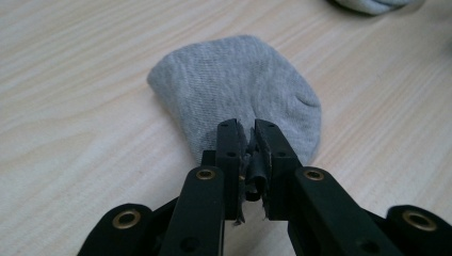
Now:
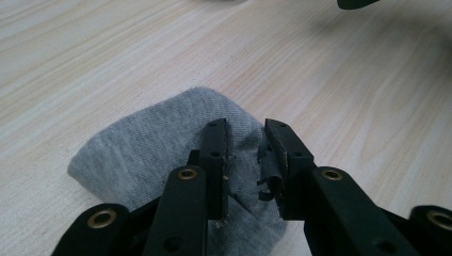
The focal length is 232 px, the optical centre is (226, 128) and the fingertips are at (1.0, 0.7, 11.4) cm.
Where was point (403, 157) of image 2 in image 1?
out of view
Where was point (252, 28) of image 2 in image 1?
[391, 48]
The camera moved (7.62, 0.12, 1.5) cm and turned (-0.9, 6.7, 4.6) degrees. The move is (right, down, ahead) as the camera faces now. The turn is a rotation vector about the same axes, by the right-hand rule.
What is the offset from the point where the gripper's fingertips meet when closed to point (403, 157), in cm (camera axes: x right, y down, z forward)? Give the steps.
Same point in image 1: out of view, so can't triangulate
Depth ≈ 13.3 cm
Right of the camera ≈ 10.3 cm
Down from the camera ≈ 1.7 cm
From the fingertips = (right, down, depth) - fingertips = (10.3, 1.7, 13.3) - (1.0, 0.7, 11.4) = (9.3, 1.0, 1.9) cm
Is that point where the fingertips would close? no
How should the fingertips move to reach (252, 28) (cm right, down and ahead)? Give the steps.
Same point in image 1: (391, 48)
Lens distortion: small
Without the rotation = (391, 48) rotated by (0.9, -6.7, -4.6) degrees = (348, 38)
Parallax in x = 348 - 252 = 96 px
Pixels from centre = 348 - 226 = 122 px
Depth = (focal length · move right - pixels from centre · move ahead) / parallax = (232 · 7.62 - 122 · 1.5) / 96 = (1767.84 - 183) / 96 = 1584.84 / 96 = 16.5 cm
Right of the camera = (x - centre x) · depth / focal length = (252 - 226) · 16.5 / 232 = 1.8 cm
Down from the camera = (y - centre y) · depth / focal length = (28 - 128) · 16.5 / 232 = -7.1 cm
From the fingertips = (right, down, depth) - fingertips = (1.8, -7.1, 16.5) - (1.0, 0.7, 11.4) = (0.8, -7.8, 5.1) cm
Is that point where the fingertips would close? no
